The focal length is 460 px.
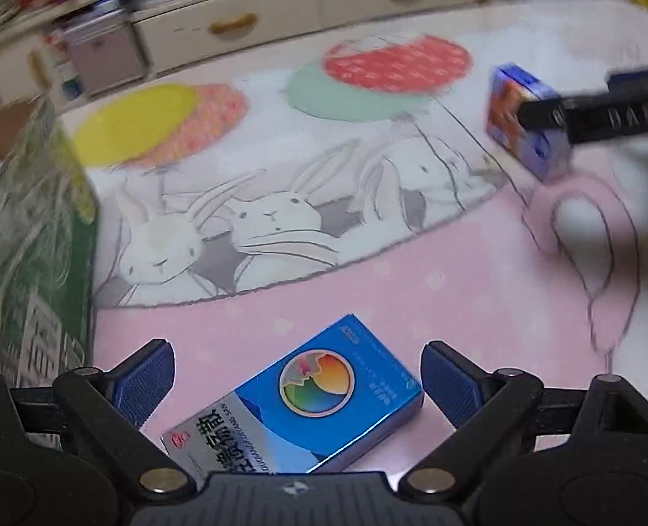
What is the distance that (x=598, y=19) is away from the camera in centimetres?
38.4

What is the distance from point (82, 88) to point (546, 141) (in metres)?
1.36

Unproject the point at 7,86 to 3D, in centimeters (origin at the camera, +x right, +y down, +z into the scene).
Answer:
(-97.7, -53.4, 110.6)

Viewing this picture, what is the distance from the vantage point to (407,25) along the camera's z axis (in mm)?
410

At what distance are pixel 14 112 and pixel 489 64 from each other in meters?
0.36

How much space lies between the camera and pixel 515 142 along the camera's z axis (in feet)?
0.87

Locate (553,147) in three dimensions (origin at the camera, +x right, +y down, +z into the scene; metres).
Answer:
(0.135, -0.066, 0.242)

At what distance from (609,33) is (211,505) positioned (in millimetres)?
508

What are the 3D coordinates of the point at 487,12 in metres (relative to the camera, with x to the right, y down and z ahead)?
(0.175, -0.261, 0.415)

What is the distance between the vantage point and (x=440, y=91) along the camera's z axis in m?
0.31

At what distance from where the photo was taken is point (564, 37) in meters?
0.36

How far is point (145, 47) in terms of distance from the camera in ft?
3.80

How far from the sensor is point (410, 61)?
0.35 m

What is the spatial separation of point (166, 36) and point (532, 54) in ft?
3.65

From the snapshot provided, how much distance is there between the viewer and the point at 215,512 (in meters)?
0.06

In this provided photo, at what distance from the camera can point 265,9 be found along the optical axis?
45.10 inches
